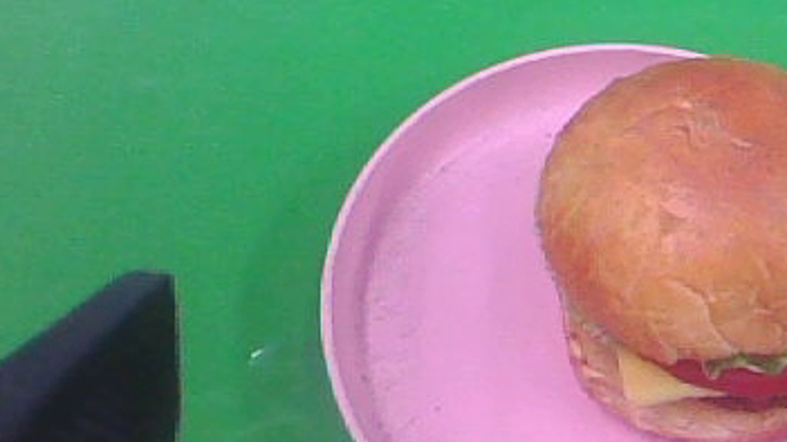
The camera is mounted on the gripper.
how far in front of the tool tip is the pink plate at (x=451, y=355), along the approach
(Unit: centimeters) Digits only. 22.3
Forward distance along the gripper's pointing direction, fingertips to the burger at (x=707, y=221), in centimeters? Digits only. 17.0
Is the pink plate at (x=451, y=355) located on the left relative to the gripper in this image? Yep
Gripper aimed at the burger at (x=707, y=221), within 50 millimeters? Nope
